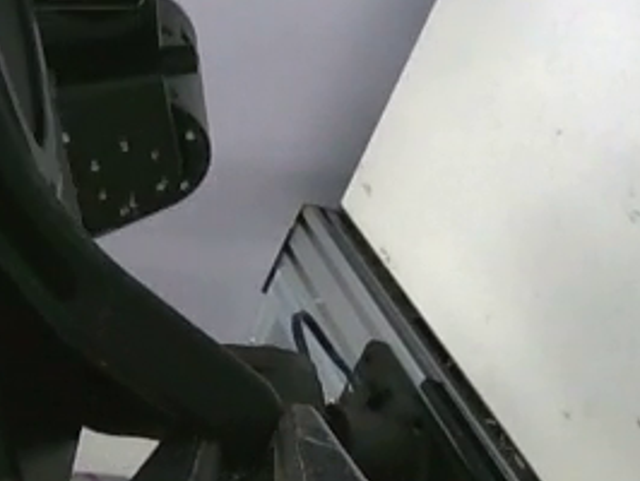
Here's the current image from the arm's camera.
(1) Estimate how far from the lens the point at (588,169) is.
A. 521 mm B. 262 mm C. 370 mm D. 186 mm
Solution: A. 521 mm
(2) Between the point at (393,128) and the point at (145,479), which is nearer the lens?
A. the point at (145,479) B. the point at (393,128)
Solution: A. the point at (145,479)
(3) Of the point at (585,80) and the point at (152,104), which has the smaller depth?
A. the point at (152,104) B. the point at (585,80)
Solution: A. the point at (152,104)
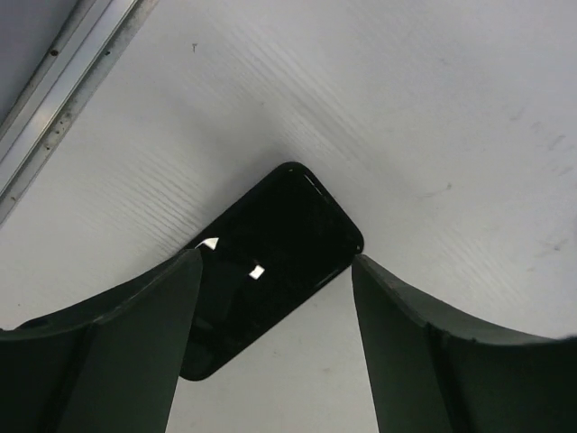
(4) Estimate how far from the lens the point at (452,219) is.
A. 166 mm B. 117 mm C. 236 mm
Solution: C. 236 mm
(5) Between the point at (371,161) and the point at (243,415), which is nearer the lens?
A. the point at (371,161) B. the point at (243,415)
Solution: A. the point at (371,161)
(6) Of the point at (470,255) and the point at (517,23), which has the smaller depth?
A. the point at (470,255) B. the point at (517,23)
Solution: B. the point at (517,23)
